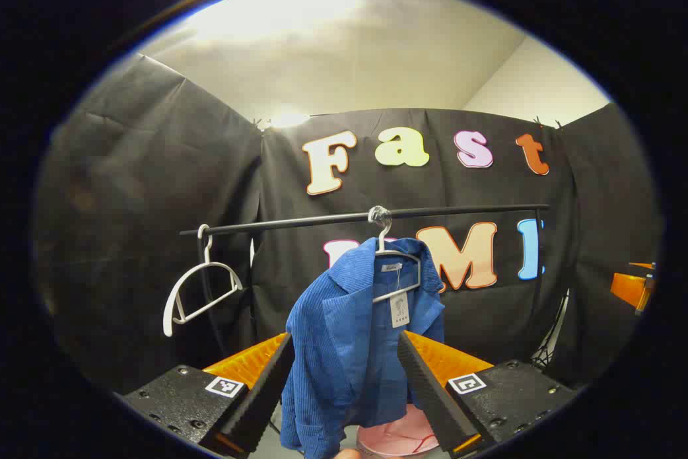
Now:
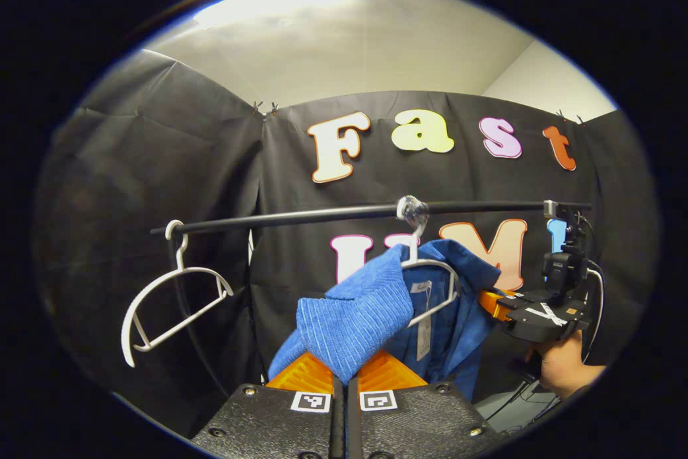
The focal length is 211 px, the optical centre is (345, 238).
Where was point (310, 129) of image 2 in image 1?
[304, 146]
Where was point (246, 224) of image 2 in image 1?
[264, 226]
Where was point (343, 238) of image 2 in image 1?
[334, 242]
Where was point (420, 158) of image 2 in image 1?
[399, 172]
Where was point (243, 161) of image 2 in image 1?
[245, 175]
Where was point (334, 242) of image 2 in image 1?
[326, 246]
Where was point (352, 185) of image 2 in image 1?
[341, 197]
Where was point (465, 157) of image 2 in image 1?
[440, 169]
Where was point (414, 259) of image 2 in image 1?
[382, 249]
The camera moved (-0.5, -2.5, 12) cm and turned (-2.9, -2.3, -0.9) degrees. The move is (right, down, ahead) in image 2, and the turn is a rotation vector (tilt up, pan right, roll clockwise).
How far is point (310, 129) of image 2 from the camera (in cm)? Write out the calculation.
In image 1: (304, 146)
Lens distortion: too large to triangulate
Depth by eye ≈ 81.1 cm
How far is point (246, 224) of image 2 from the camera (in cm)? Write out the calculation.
In image 1: (264, 226)
Lens distortion: too large to triangulate
Depth by eye ≈ 25.9 cm
